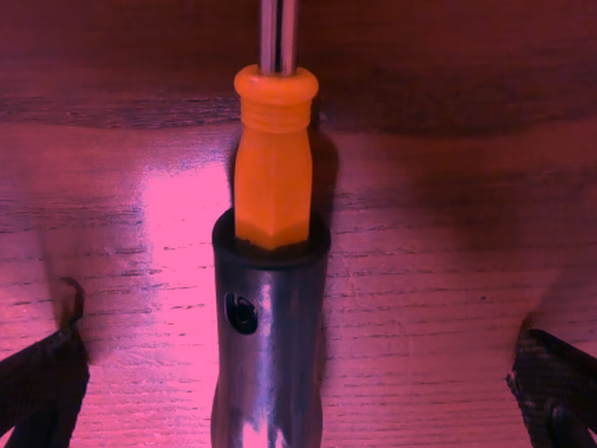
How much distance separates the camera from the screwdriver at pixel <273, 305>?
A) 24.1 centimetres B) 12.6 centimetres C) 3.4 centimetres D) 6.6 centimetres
D
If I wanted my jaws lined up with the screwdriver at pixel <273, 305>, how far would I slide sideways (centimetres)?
Left: 0.3 centimetres.
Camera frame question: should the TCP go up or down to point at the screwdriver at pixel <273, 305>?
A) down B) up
B
